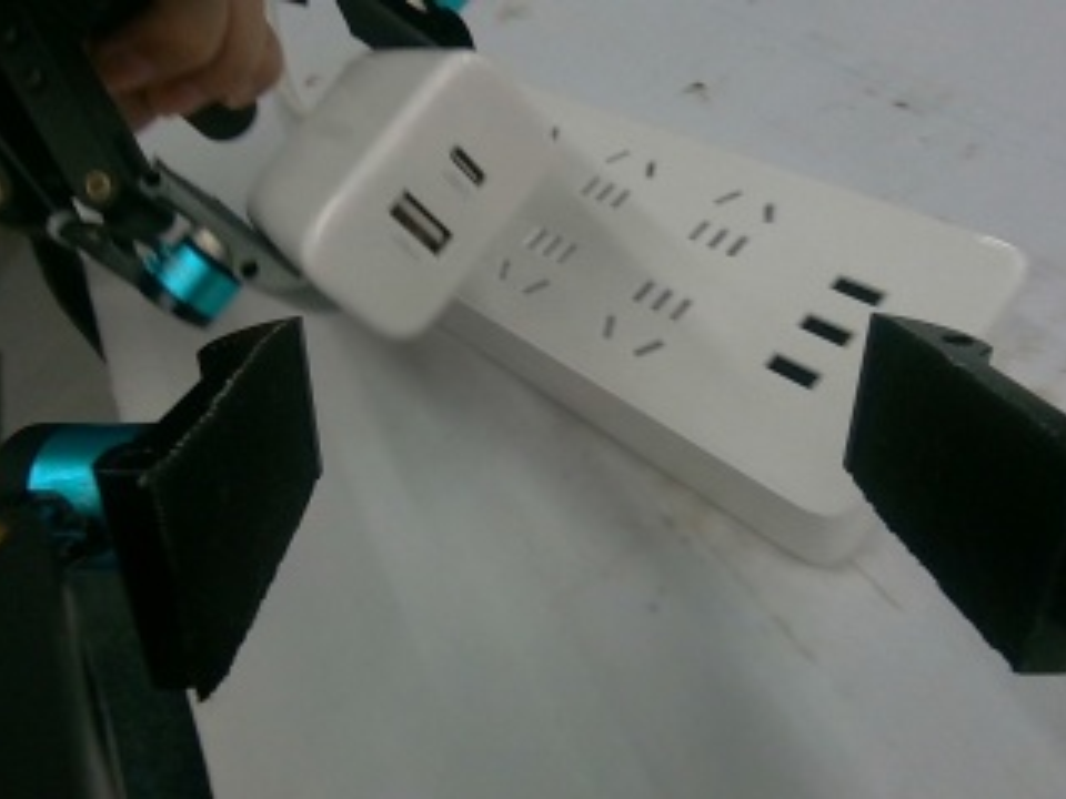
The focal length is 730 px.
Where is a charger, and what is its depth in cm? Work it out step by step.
Pixel: (394, 184)
Edge pixels: (317, 288), (487, 62)
Size in the image = √((487 − 317)² + (288 − 62)²) = 283 px
Actual size ≈ 5.3 cm
Distance from the camera = focal length × actual size ÷ size in the image = 730 × 5.3 ÷ 283 = 13.7 cm
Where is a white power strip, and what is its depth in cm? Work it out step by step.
Pixel: (691, 274)
Edge pixels: (663, 468), (784, 176)
Size in the image = √((784 − 663)² + (468 − 176)²) = 316 px
Actual size ≈ 9.0 cm
Distance from the camera = focal length × actual size ÷ size in the image = 730 × 9.0 ÷ 316 = 20.8 cm
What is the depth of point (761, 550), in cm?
18.0
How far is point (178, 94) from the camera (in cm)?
20.7
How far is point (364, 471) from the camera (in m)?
0.230
